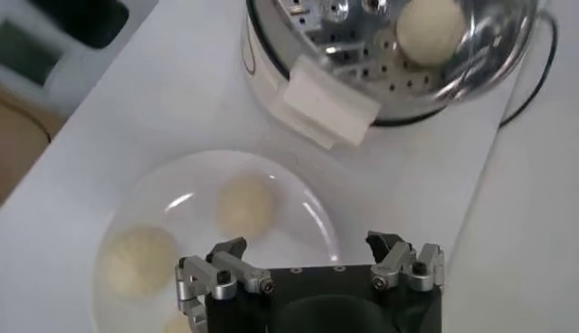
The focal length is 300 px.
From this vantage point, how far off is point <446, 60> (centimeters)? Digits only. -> 33.8
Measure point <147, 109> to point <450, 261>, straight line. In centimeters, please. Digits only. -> 53.8
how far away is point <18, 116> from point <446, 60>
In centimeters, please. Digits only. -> 120.0
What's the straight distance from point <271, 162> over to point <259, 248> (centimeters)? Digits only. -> 12.4
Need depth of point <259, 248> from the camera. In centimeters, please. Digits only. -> 42.6
